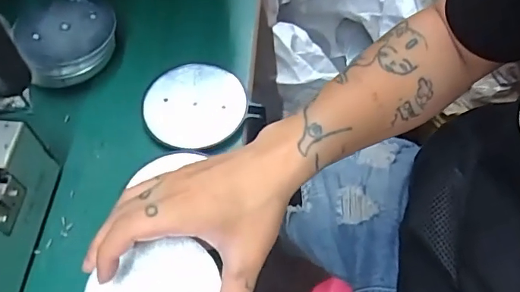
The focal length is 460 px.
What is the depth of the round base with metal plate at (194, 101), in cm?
43.8
